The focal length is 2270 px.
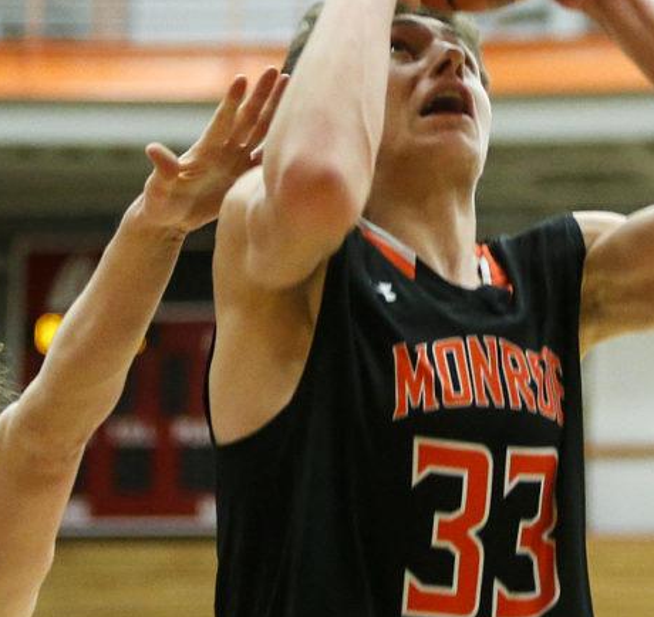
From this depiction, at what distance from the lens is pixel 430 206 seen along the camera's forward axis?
3.19m

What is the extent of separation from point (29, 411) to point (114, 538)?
45.8 ft

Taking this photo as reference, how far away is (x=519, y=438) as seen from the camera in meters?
2.99

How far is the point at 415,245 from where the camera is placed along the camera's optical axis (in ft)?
10.4

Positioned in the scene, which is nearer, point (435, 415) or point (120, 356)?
point (435, 415)

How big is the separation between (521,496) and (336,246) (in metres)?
0.42

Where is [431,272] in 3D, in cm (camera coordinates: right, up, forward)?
(14, 5, 311)

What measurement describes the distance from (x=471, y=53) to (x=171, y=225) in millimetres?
510

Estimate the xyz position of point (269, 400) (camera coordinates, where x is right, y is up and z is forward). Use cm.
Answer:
(-8, -12, 295)

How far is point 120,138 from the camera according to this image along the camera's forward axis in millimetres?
16313

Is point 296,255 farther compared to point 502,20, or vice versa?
point 502,20

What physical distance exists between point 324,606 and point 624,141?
43.9ft

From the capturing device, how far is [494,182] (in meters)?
17.5

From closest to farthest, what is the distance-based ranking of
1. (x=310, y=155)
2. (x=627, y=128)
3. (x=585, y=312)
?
(x=310, y=155)
(x=585, y=312)
(x=627, y=128)

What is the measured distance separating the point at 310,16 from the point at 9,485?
2.93 feet

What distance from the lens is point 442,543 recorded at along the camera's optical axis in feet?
9.56

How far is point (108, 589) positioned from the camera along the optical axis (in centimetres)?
1725

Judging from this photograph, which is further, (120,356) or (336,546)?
(120,356)

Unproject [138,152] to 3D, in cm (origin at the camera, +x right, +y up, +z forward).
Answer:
(-139, 115, 1677)

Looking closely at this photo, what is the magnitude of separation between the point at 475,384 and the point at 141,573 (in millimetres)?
14477

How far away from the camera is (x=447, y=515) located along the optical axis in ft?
9.59

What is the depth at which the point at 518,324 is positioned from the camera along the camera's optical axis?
3109 mm

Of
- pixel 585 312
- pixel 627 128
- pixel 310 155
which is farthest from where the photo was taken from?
pixel 627 128
